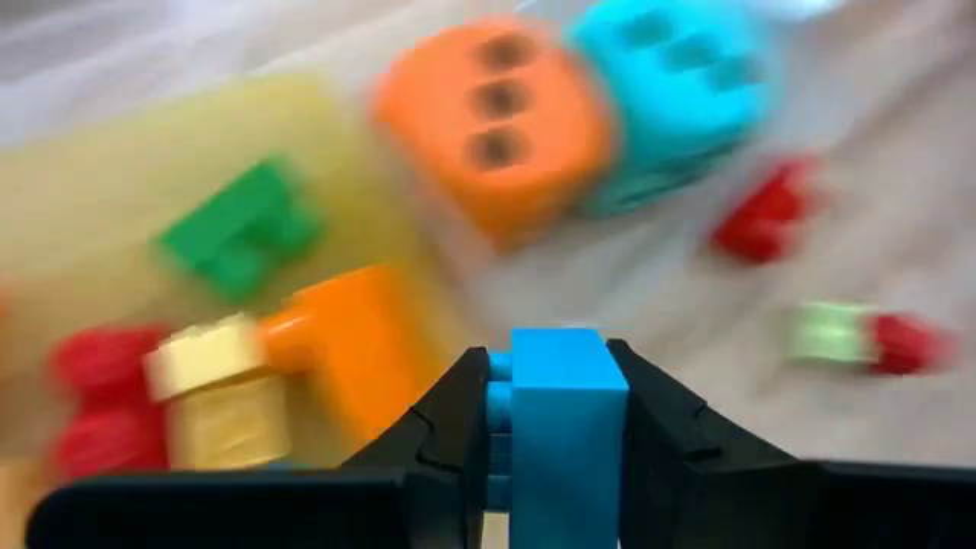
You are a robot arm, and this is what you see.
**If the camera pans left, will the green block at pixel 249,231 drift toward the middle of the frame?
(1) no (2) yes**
(2)

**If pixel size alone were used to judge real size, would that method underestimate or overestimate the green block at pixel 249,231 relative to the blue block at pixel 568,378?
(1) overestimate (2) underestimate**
(2)

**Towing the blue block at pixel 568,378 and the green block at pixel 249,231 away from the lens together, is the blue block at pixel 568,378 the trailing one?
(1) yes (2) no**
(1)

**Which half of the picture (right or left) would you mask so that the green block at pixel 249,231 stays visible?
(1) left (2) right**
(2)

